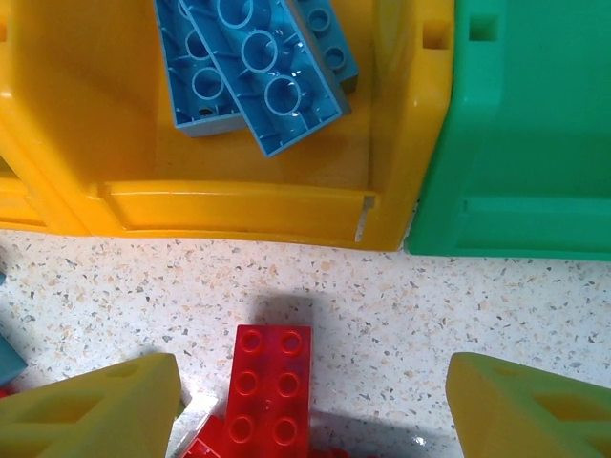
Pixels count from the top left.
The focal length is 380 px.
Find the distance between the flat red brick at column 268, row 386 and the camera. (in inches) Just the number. 5.7
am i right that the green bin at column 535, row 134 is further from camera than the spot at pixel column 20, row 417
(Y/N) Y
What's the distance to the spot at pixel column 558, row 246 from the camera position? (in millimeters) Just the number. 129
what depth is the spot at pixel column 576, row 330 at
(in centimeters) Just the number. 16.3
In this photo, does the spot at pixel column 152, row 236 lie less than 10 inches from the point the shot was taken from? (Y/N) Y
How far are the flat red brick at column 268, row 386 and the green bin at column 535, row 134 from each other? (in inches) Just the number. 6.1
